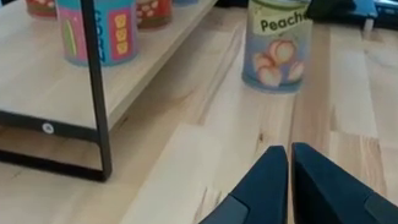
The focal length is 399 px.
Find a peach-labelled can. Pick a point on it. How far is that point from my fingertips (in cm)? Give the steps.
Where the fingertips would meet: pixel (286, 161), depth ~ 11.0 cm
Peach-labelled can: pixel (277, 41), depth ~ 37.6 cm
Forward = object depth - fingertip depth = 37.6 - 11.0 = 26.6 cm
Right of the fingertips ~ 1.6 cm
Down from the fingertips ~ -6.7 cm
Distance = sqrt(forward**2 + right**2 + down**2) = sqrt(26.6**2 + 1.6**2 + (-6.7)**2) = 27.5 cm
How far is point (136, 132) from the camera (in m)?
0.325
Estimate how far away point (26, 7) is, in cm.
41.5
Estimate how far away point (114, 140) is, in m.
0.314
